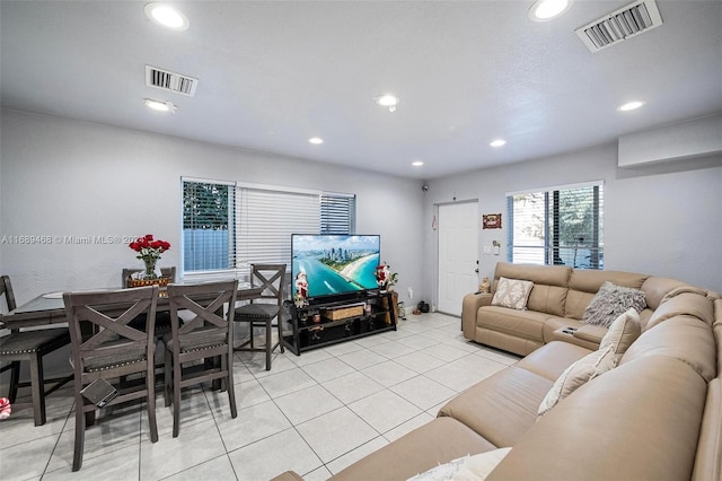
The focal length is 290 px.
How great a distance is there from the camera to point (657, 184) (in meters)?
3.20

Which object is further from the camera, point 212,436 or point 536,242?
point 536,242

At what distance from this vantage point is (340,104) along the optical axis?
252 cm

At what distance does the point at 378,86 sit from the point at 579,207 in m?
3.30

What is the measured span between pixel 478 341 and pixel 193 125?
4.23 m

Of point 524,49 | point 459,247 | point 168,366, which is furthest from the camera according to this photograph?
point 459,247

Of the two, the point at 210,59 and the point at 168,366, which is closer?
the point at 210,59

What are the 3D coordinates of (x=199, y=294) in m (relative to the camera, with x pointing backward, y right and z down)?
(-2.18, -1.21, 0.40)

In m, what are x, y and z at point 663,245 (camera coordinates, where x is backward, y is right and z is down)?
(-3.16, 3.27, 0.05)

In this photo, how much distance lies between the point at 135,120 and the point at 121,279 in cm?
164

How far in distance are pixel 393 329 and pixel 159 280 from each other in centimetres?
317

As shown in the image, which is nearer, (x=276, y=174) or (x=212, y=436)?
(x=212, y=436)

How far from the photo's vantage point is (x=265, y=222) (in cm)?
407

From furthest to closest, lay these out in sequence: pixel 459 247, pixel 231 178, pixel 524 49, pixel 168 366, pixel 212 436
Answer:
pixel 459 247
pixel 231 178
pixel 168 366
pixel 212 436
pixel 524 49

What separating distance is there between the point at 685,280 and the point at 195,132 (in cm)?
542

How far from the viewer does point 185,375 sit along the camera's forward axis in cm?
261

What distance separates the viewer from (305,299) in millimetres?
3805

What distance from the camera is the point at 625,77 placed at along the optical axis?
6.80ft

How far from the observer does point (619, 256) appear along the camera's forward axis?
3.47 meters

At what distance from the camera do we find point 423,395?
2.63 m

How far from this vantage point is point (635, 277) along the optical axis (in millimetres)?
3170

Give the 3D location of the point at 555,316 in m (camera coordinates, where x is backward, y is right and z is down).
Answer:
(-3.52, 2.34, 0.91)

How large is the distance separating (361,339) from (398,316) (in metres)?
1.15
